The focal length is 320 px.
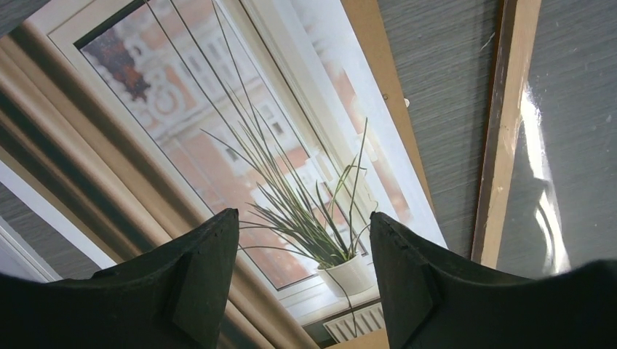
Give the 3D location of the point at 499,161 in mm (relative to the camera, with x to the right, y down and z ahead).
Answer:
(158, -13, 257)

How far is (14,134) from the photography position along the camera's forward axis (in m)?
0.235

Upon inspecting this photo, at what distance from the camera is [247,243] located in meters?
0.286

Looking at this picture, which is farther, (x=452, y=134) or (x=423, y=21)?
(x=452, y=134)

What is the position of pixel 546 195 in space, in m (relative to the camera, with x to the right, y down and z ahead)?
(0.211, 0.017, 0.275)

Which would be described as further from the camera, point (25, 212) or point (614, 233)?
point (614, 233)

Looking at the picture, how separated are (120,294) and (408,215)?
25.1 centimetres

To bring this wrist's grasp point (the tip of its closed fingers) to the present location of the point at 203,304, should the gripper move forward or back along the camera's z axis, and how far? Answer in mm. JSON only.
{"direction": "back", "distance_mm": 49}

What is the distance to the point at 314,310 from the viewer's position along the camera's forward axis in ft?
1.082

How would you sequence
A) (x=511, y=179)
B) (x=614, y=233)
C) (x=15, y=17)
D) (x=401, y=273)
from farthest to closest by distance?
(x=614, y=233)
(x=511, y=179)
(x=15, y=17)
(x=401, y=273)

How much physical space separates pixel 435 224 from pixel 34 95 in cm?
33.0

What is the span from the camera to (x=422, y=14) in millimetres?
207

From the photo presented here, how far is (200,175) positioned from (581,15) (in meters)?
0.294

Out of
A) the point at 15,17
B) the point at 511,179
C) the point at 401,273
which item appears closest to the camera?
the point at 401,273

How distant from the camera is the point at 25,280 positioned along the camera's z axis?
0.042 metres

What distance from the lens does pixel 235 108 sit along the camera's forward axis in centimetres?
22.9

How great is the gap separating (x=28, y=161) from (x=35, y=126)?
3.2 cm

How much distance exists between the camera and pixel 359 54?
0.213 m

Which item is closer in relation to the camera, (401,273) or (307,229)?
(401,273)

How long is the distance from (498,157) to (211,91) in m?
0.232

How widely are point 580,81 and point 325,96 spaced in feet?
0.620

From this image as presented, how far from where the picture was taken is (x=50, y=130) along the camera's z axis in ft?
0.768

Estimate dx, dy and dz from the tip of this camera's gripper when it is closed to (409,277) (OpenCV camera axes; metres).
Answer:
(0.032, 0.011, -0.059)

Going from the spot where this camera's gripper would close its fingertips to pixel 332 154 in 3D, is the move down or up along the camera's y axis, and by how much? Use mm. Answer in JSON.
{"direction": "up", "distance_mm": 35}

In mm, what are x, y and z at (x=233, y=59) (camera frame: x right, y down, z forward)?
(-51, -80, 214)

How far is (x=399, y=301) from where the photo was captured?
0.101 m

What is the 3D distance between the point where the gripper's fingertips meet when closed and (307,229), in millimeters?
134
